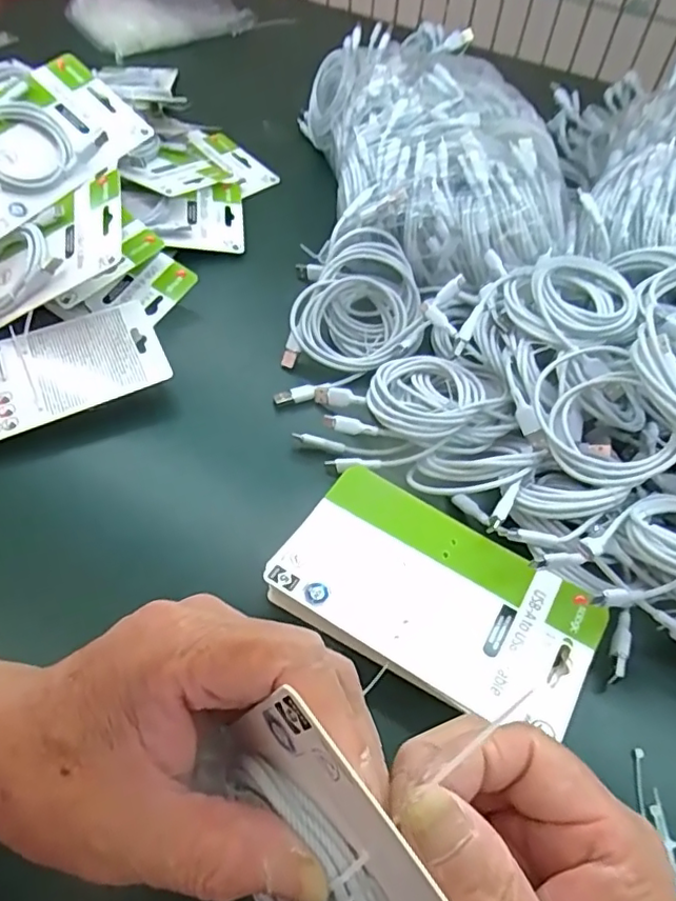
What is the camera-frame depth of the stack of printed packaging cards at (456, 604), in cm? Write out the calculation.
Opposite edges: (297, 528), (582, 689)
Actual size across the line of sight ≈ 19.6 cm
Apparent size = sqrt((582 - 297)^2 + (689 - 528)^2) = 327 px
Focal length ≈ 610 px
Distance = focal length * actual size / apparent size = 610 * 19.6 / 327 = 36.6 cm
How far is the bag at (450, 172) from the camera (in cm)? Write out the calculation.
Opposite edges: (306, 138), (552, 138)
Actual size across the line of sight ≈ 24.7 cm
Apparent size = 552 - 306 = 246 px
Distance = focal length * actual size / apparent size = 610 * 24.7 / 246 = 61.2 cm
